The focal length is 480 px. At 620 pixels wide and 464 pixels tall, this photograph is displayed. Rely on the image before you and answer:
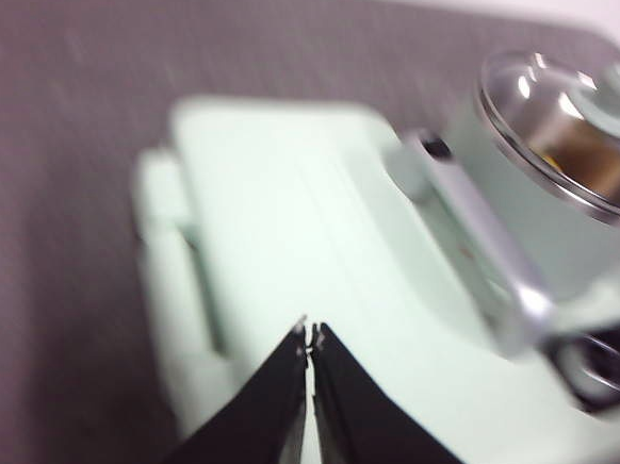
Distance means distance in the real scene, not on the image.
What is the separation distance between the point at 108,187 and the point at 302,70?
0.277m

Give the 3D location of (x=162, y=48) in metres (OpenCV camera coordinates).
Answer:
(-0.153, -0.191, 0.503)

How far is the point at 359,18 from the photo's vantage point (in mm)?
675

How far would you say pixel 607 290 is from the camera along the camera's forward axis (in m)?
0.371

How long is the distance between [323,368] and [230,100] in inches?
16.53

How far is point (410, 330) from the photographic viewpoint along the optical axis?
25.2cm

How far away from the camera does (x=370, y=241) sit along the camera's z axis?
0.286 metres

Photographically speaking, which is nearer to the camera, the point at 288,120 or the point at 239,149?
the point at 239,149

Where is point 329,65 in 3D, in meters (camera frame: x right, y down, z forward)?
(0.023, -0.199, 0.574)

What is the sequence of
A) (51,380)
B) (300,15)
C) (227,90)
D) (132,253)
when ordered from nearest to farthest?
(51,380) < (132,253) < (227,90) < (300,15)

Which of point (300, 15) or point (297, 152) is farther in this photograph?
point (300, 15)

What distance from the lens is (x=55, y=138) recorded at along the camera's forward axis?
1.253ft

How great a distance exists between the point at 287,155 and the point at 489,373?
0.572ft

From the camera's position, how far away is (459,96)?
2.017 feet

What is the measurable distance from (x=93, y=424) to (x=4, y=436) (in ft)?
0.136

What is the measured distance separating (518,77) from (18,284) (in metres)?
0.368

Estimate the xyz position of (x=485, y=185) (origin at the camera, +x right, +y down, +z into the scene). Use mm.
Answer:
(113, -30, 312)

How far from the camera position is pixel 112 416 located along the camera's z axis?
268mm

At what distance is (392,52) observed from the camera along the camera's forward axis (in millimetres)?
639

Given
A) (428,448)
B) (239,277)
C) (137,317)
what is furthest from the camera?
(137,317)

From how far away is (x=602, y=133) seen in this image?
312 mm

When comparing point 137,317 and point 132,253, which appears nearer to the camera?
point 137,317

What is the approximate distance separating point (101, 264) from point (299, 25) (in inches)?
16.99
